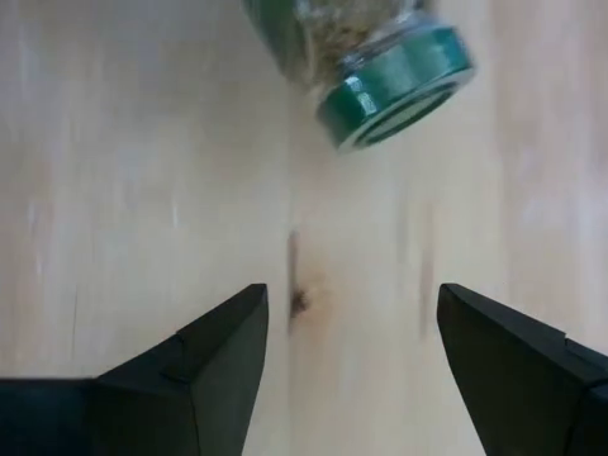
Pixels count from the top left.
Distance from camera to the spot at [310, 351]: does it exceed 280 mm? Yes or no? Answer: No.
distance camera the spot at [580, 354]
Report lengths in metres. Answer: I'd say 0.07 m.
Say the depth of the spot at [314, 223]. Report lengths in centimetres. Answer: About 16 cm from the camera.
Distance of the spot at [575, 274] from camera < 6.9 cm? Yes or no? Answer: No.
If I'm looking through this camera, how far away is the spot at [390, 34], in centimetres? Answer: Approximately 10 cm.
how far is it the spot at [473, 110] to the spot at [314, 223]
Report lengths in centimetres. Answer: Looks like 9 cm.
